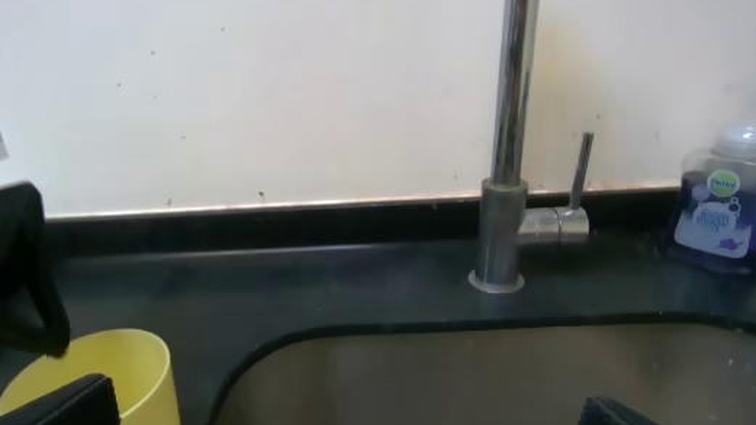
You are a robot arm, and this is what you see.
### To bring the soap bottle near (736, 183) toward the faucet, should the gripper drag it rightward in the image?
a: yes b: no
b: no

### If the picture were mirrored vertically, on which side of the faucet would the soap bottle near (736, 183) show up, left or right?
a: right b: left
a: right

